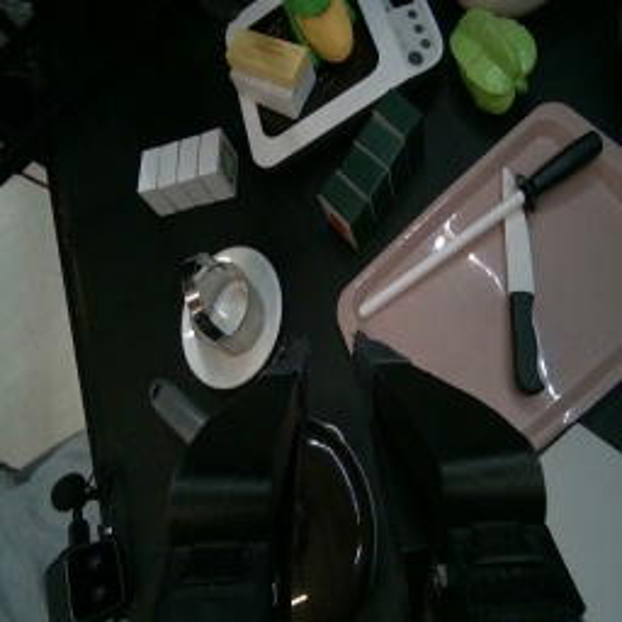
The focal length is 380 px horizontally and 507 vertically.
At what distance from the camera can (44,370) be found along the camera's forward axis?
1610 millimetres

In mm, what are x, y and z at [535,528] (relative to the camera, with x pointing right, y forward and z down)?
(42, 71, 30)

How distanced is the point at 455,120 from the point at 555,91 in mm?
79

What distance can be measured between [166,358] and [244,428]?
31.5cm

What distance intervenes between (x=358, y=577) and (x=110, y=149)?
473mm

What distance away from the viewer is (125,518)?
1.133 feet

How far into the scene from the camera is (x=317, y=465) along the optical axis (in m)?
0.291

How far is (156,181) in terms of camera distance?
1.256 feet

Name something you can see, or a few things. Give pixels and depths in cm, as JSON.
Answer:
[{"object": "knife", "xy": [521, 246], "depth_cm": 28.6}, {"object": "plain white block", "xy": [183, 173], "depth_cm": 37.3}, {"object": "pink tray", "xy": [411, 304], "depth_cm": 31.0}, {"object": "cup", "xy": [224, 304], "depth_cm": 36.3}, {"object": "dark green block", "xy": [375, 159], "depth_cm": 30.9}]

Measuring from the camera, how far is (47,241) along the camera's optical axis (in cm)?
182.4

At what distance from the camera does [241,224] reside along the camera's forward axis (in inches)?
15.13

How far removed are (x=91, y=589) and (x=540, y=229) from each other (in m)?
0.418

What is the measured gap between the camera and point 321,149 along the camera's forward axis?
1.229 feet

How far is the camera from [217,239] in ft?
1.280

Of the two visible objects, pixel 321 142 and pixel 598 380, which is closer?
pixel 598 380

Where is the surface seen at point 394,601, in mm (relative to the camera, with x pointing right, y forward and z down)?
(58, 261, 149)

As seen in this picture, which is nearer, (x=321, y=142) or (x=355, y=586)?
(x=355, y=586)

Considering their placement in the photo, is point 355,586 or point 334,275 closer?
point 355,586
